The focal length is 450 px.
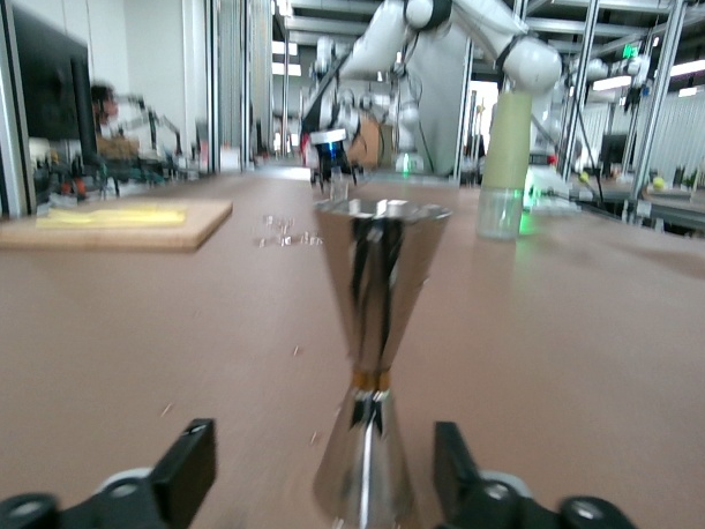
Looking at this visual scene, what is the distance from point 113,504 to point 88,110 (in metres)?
1.475

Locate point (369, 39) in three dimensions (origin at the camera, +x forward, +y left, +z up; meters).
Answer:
(1.218, -0.047, 0.614)

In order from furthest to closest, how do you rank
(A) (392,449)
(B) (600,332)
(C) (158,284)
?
1. (C) (158,284)
2. (B) (600,332)
3. (A) (392,449)

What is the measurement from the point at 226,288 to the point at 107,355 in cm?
14.8

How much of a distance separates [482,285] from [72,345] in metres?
0.375

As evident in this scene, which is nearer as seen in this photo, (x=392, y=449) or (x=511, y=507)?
(x=511, y=507)

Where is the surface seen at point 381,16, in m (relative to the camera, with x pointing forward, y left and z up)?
(1.188, -0.077, 0.660)

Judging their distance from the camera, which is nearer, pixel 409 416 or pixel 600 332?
pixel 409 416

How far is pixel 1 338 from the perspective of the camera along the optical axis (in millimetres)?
291

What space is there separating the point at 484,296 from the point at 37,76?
4.168ft

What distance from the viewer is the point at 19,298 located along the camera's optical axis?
1.186ft

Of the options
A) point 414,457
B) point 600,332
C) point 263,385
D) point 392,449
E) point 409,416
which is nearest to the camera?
point 392,449

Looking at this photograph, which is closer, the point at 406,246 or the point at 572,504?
the point at 572,504

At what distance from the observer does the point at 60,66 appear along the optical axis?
4.030 ft

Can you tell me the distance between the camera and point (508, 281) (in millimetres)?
500

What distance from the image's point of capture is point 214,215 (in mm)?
694

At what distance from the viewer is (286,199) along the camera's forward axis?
1.108 metres

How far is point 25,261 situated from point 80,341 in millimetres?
240

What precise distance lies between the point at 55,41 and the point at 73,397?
1366mm

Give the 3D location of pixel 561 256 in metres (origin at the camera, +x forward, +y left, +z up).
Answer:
(0.641, -0.300, 0.011)

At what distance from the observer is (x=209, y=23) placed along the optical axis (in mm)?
1726

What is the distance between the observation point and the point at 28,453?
0.190 m

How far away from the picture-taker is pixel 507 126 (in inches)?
27.78
